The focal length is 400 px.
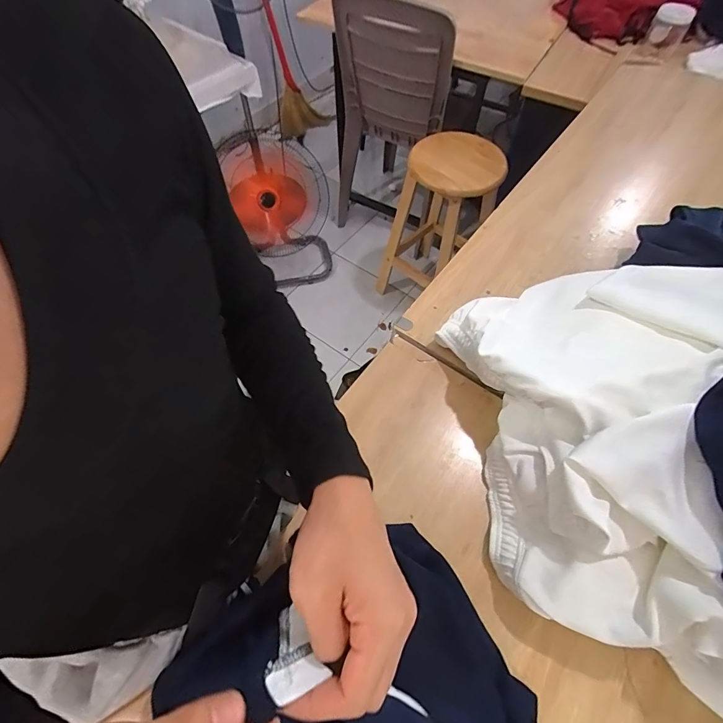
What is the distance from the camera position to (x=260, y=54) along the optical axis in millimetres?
2225

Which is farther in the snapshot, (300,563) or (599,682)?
(599,682)

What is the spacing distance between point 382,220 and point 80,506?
1997 mm

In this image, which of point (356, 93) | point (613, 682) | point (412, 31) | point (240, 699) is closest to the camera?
point (240, 699)

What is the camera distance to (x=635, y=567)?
40.9cm

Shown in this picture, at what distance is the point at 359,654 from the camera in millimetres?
233

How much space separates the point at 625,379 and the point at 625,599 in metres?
0.228

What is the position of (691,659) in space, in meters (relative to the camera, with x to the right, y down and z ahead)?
(0.336, 0.303, 0.404)

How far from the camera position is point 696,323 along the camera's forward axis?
1.575ft

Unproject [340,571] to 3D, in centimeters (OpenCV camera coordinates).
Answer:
(-1.3, 13.1, 24.7)

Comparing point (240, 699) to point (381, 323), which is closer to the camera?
point (240, 699)

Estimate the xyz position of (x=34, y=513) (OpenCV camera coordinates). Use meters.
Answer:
(-0.260, 0.121, 0.316)

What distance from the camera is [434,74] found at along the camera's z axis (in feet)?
4.299

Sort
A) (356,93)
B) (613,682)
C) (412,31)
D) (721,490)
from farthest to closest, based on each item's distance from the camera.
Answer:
(356,93) > (412,31) > (613,682) > (721,490)

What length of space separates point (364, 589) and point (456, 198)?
3.959 ft

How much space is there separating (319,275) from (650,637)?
174.7 cm

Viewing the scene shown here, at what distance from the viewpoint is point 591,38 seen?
58.07 inches

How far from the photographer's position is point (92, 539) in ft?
1.070

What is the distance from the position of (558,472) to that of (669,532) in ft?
0.348

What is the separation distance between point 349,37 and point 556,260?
1.194 metres

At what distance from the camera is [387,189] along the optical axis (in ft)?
7.578

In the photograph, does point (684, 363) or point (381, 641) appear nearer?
point (381, 641)

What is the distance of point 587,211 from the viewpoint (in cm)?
81.8
